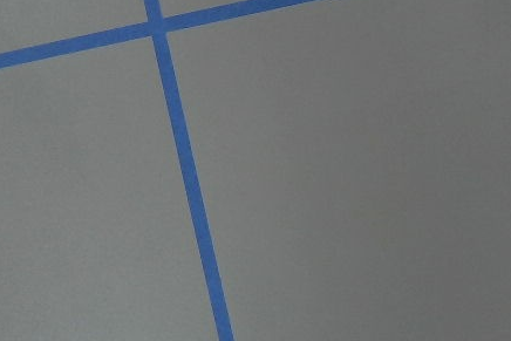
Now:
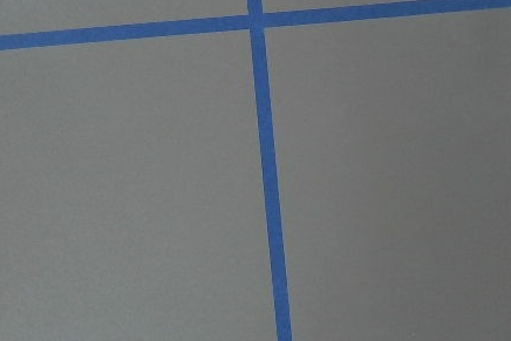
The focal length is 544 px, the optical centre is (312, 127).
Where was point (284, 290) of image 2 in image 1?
[219, 290]
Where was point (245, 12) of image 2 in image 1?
[145, 19]
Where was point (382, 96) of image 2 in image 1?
[293, 86]
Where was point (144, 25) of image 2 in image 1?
[46, 45]
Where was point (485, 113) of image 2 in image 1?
[399, 89]
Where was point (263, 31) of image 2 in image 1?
[165, 36]
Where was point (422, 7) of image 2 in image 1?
out of view
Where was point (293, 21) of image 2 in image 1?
[194, 22]
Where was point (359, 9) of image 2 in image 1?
[258, 2]
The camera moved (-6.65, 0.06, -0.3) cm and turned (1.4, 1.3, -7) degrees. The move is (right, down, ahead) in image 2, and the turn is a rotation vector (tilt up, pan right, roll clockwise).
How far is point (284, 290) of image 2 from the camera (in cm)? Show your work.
Match in image 1: (219, 290)
Lens distortion: small
Corrected for the turn = (219, 290) rotated by (-1.4, -1.3, 7) degrees = (185, 292)
Shift in x = 185 - 284 = -99 px
Pixels from centre = 185 - 312 = -127 px
Depth = (focal length × move right - pixels from centre × move ahead) / shift = (544 × (-6.65) - (-127) × (-0.3)) / (-99) = (-3617.6 - 38.1) / (-99) = -3655.7 / (-99) = 36.9 cm
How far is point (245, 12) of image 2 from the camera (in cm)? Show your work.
Match in image 1: (145, 19)
Lens distortion: small
Corrected for the turn = (145, 19) rotated by (-1.4, -1.3, 7) degrees = (146, 12)
Shift in x = 146 - 245 = -99 px
Pixels from centre = 146 - 312 = -166 px
Depth = (focal length × move right - pixels from centre × move ahead) / shift = (544 × (-6.65) - (-166) × (-0.3)) / (-99) = (-3617.6 - 49.8) / (-99) = -3667.4 / (-99) = 37.0 cm
